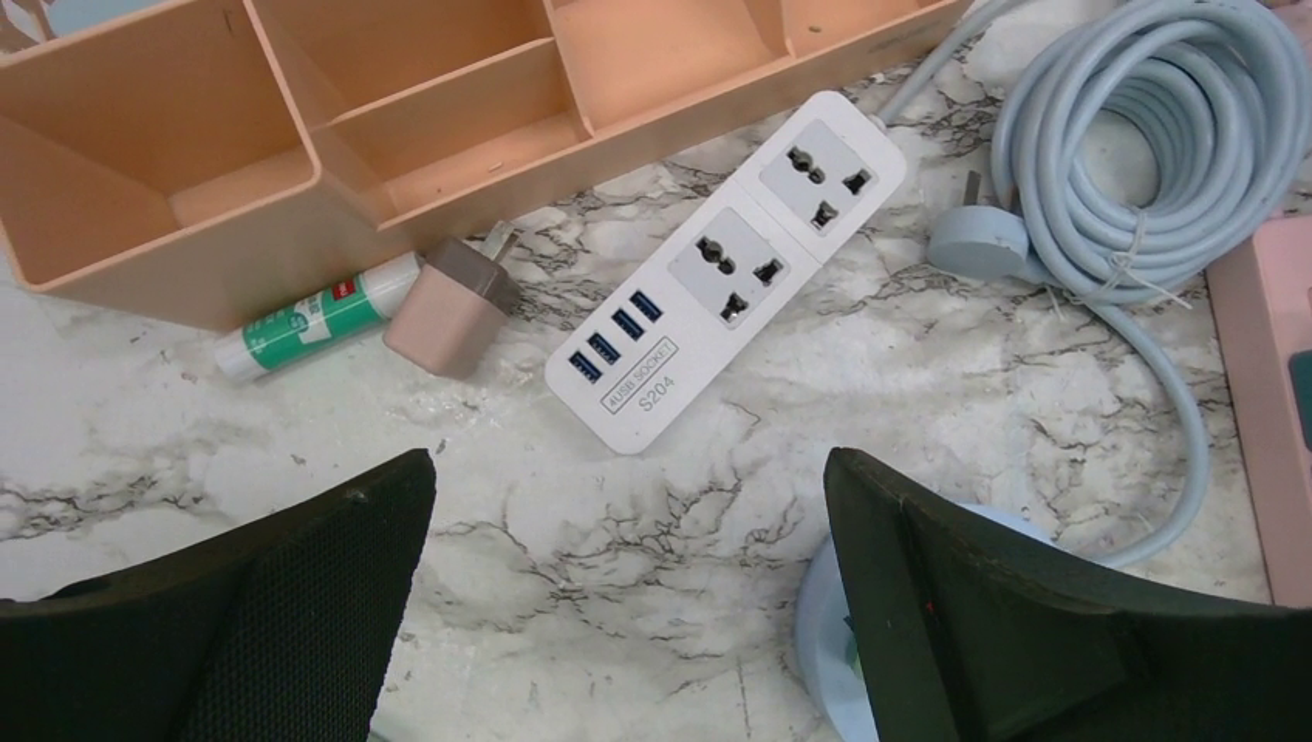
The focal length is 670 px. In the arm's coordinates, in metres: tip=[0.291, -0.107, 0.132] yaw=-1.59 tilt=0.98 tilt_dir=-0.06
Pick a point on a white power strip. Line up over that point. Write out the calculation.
White power strip: at (662, 336)
Where the gripper would land: (622, 457)
Error right in the image ~ 0.014 m
Error up in the image ~ 0.043 m
Image right, in the arm's axes = (cos(yaw), sin(yaw)) = (cos(-1.59), sin(-1.59)) = (-0.019, -1.000)
Image up, in the arm's axes = (-sin(yaw), cos(yaw)) = (1.000, -0.019)
Move = error right * image right + error up * image up = 0.014 * (-0.019, -1.000) + 0.043 * (1.000, -0.019) = (0.043, -0.015) m
Target = tip + move = (0.291, -0.107) + (0.043, -0.015) = (0.334, -0.122) m
Distance to move = sqrt(0.043**2 + (-0.015)**2) = 0.046 m
Lined up to begin with (within 0.02 m)? 0.046 >= 0.02, so no
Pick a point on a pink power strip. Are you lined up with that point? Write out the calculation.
Pink power strip: at (1260, 279)
Where the gripper would land: (622, 457)
Error right in the image ~ 0.254 m
Error up in the image ~ 0.069 m
Image right, in the arm's axes = (cos(yaw), sin(yaw)) = (cos(-1.59), sin(-1.59)) = (-0.019, -1.000)
Image up, in the arm's axes = (-sin(yaw), cos(yaw)) = (1.000, -0.019)
Move = error right * image right + error up * image up = 0.254 * (-0.019, -1.000) + 0.069 * (1.000, -0.019) = (0.064, -0.255) m
Target = tip + move = (0.291, -0.107) + (0.064, -0.255) = (0.355, -0.362) m
Distance to move = sqrt(0.064**2 + (-0.255)**2) = 0.263 m
Lined up (within 0.02 m)? 0.263 >= 0.02, so no
